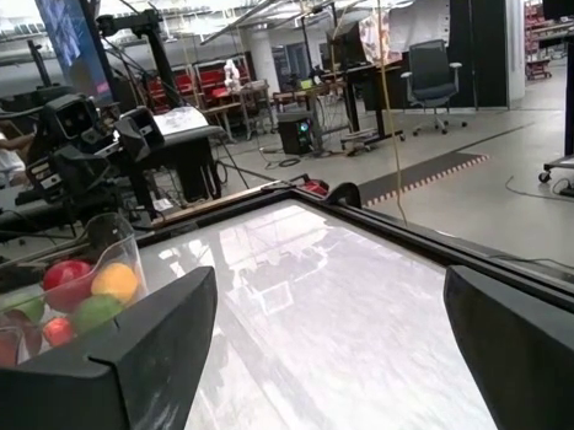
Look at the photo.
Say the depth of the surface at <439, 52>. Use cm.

448.9 cm

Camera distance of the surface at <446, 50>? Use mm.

4541 mm

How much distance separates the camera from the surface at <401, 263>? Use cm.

47.6 cm

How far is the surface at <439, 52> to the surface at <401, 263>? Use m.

4.715 m

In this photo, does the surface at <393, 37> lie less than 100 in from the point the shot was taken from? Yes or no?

no

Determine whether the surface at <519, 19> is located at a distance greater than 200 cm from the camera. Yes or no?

yes

